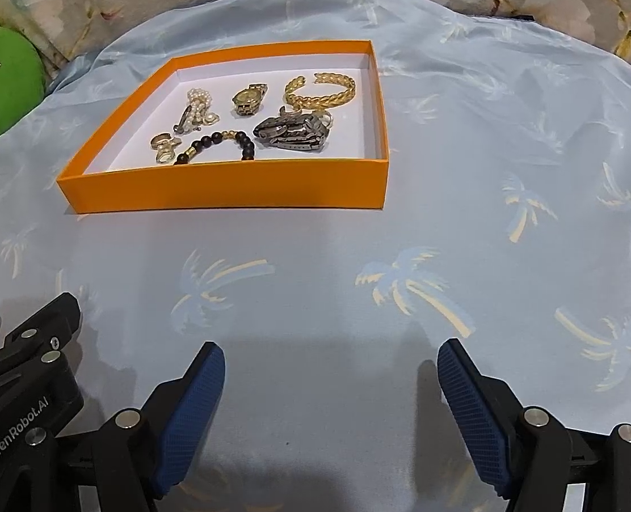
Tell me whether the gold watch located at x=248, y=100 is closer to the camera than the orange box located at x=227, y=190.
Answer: No.
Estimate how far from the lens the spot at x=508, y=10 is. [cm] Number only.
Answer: 34.8
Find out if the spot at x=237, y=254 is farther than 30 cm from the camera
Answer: No.
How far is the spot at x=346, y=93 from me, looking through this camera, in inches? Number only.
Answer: 10.3
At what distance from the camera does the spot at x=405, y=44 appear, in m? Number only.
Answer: 0.301
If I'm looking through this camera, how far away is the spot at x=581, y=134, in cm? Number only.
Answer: 21.6
